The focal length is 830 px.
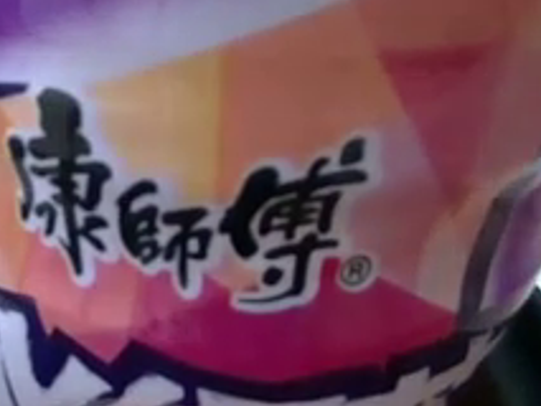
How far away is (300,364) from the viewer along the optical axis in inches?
2.69

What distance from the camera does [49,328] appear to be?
67mm

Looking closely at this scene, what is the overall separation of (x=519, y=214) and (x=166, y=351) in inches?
1.18

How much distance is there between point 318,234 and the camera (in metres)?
0.062

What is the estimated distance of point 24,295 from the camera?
0.216 ft

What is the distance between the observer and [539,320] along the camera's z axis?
0.099m

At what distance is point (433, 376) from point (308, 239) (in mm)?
22

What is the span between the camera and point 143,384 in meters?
0.068

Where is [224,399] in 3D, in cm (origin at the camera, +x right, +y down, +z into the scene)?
(-0.4, 1.7, 6.9)

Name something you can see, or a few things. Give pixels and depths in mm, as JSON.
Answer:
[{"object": "bottle", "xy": [285, 206], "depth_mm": 60}]

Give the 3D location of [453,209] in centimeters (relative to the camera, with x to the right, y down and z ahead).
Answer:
(1.3, 0.1, 6.4)

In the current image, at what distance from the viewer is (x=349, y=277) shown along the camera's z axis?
6.5 cm

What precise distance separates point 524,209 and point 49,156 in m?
0.037

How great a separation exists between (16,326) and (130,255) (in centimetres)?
1.5

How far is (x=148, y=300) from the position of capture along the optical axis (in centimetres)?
6.4
